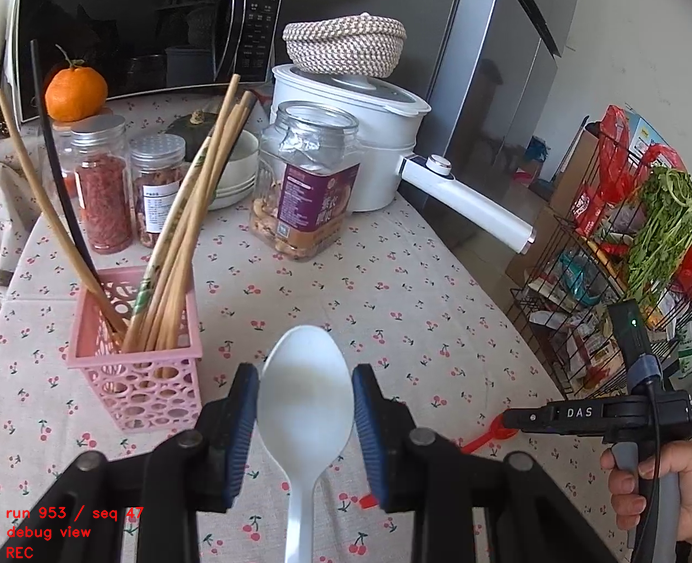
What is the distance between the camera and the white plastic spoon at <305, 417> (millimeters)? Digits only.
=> 118
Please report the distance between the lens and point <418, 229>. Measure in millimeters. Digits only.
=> 515
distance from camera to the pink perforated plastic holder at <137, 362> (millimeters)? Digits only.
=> 142
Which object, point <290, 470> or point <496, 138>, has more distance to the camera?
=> point <496, 138>
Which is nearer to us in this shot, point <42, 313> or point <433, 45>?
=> point <42, 313>
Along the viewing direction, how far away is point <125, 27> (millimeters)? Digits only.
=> 303
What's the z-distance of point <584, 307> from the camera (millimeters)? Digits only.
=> 479
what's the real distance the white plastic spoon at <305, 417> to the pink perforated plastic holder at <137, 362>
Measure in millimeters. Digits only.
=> 93
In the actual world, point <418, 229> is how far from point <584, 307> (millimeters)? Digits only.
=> 330
